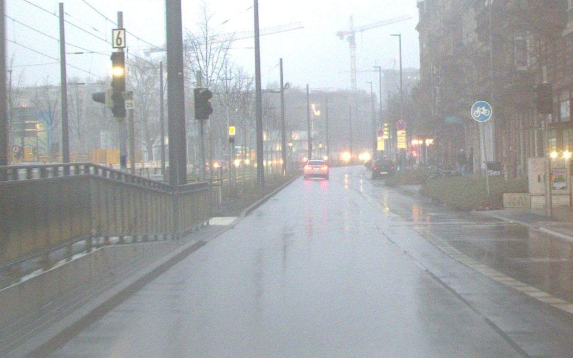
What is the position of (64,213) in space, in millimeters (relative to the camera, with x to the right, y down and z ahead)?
(-2207, 342, 15866)

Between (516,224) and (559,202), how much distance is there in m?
1.40

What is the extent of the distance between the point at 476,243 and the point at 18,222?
3320 cm

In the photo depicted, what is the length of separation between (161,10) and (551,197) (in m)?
16.2

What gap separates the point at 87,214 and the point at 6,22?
10.9ft

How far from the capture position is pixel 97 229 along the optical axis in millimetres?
17986

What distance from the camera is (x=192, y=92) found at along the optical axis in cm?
3082

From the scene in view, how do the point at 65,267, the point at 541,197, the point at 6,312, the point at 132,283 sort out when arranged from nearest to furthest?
the point at 6,312 → the point at 65,267 → the point at 132,283 → the point at 541,197

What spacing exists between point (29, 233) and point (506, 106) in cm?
3254

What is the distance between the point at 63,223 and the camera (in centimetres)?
1590

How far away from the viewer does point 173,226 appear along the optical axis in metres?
26.0

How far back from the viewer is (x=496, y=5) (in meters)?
45.9

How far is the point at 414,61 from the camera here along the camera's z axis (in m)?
46.0

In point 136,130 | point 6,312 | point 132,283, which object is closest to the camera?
point 6,312

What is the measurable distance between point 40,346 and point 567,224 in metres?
34.9

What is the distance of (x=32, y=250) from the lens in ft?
46.9

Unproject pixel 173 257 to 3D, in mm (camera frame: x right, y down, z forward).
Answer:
(-1506, 1046, 21298)

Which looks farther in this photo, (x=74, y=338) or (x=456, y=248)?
(x=456, y=248)

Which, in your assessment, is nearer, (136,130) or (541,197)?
(136,130)

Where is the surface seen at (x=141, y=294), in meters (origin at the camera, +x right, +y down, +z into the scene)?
(-1.51, 1.20, 16.67)

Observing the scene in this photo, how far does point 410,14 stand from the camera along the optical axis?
1802 inches

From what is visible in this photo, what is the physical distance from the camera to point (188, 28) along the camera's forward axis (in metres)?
32.9

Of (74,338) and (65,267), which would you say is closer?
(74,338)
